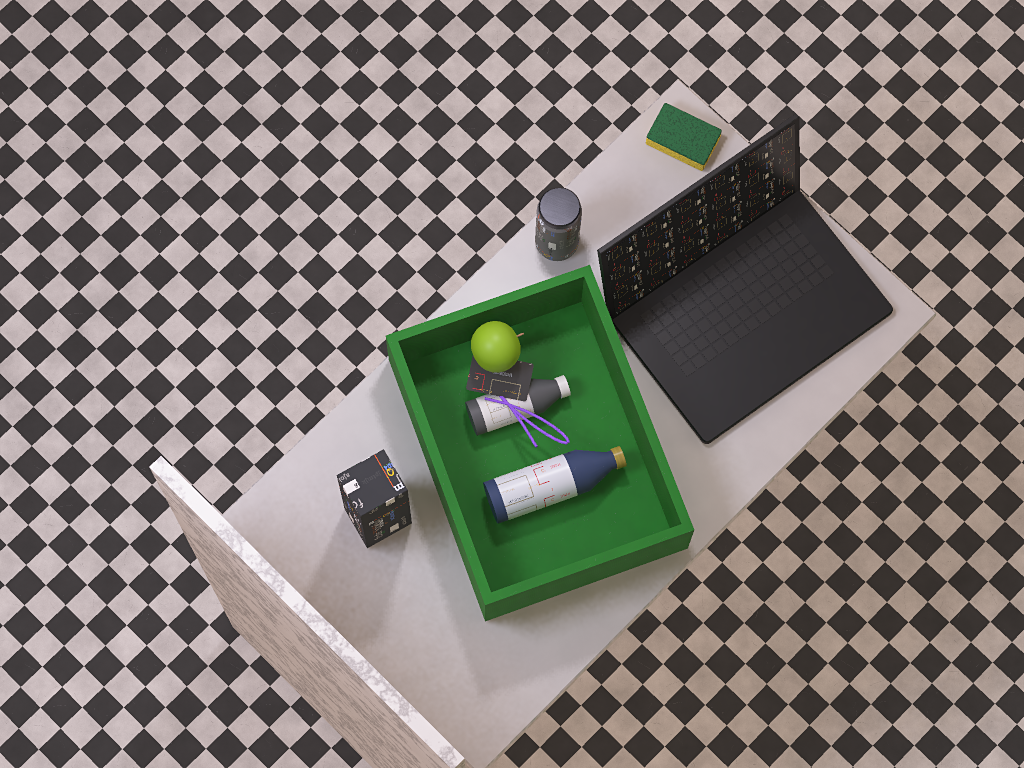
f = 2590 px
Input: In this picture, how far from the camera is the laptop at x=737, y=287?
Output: By my estimate, the laptop at x=737, y=287 is 12.1 ft from the camera.
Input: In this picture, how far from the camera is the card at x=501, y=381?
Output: From the lens, the card at x=501, y=381 is about 11.8 ft away.
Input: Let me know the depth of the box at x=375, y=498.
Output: The camera sees the box at x=375, y=498 at a depth of 11.2 ft.
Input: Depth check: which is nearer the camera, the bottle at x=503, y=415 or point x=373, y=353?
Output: Of the two, the bottle at x=503, y=415 and point x=373, y=353, the one nearest the camera is the bottle at x=503, y=415.
